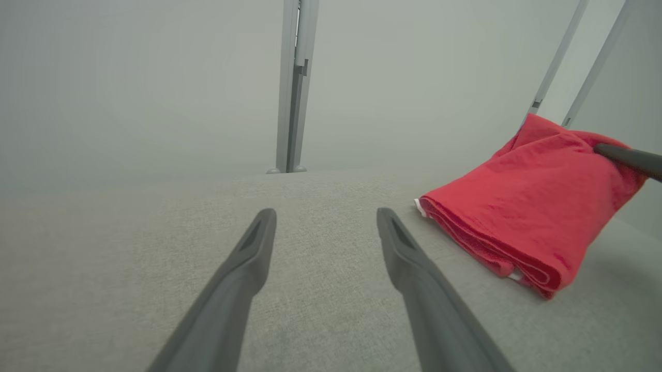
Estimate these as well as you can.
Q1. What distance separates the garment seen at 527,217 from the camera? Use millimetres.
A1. It's about 238 mm away.

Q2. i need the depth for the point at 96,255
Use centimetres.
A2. Close to 18.0 cm.

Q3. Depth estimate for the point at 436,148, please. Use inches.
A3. Around 34.1 in.

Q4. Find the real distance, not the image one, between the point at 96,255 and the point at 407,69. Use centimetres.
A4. 73.0 cm or so.

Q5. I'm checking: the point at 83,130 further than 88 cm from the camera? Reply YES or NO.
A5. NO

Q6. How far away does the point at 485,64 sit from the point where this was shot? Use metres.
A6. The point at 485,64 sits about 0.766 m away.

